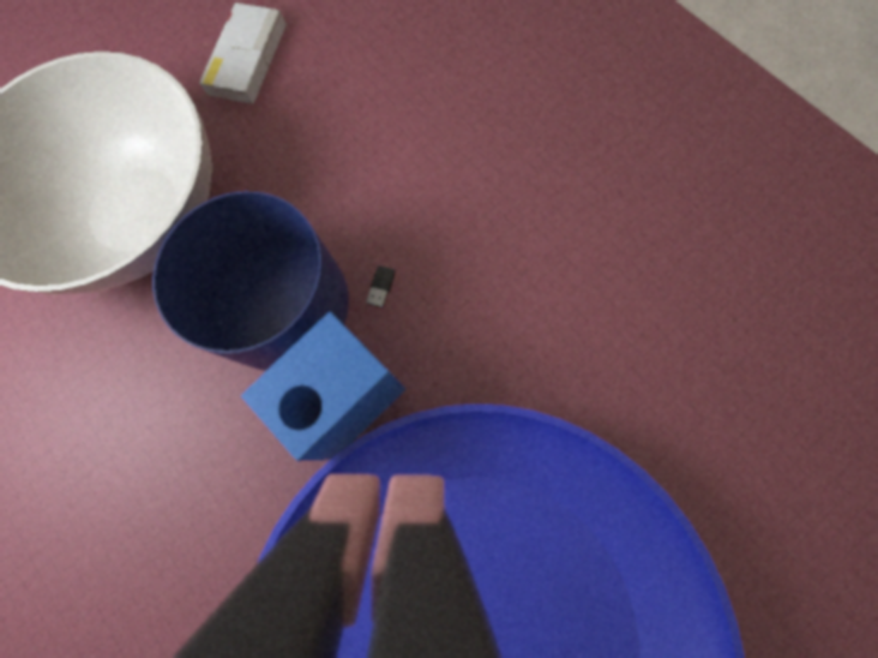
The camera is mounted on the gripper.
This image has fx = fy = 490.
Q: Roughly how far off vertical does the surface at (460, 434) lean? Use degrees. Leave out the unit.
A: 52
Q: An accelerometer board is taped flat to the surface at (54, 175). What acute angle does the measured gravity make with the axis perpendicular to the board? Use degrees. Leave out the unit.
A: 44
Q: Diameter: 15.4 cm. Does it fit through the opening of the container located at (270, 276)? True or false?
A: False
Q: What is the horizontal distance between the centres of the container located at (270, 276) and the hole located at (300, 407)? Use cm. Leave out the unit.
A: 9.4
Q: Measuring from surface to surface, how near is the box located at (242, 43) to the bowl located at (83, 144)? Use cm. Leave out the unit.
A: 4.1
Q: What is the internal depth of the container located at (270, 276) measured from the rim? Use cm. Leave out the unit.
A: 7.0
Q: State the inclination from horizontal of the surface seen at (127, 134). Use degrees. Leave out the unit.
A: 40
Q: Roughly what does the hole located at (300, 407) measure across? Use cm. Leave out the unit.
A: 2.5
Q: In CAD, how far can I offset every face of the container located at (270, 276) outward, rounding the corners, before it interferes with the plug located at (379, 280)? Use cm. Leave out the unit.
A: 1.4
